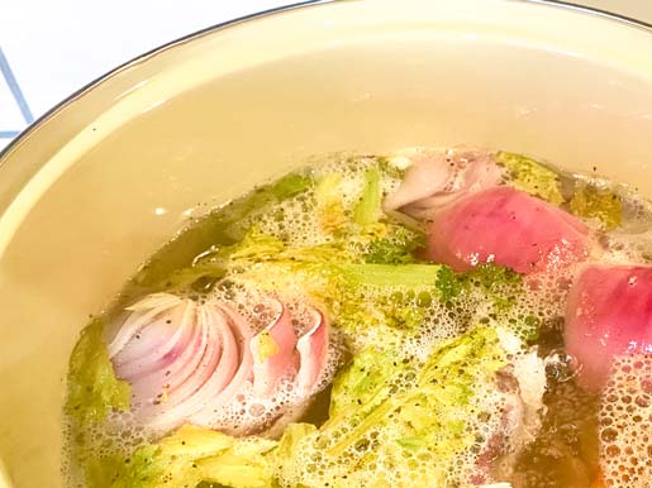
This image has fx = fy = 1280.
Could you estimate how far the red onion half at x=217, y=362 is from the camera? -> The distance from the camera to the red onion half at x=217, y=362 is 41.5 centimeters.
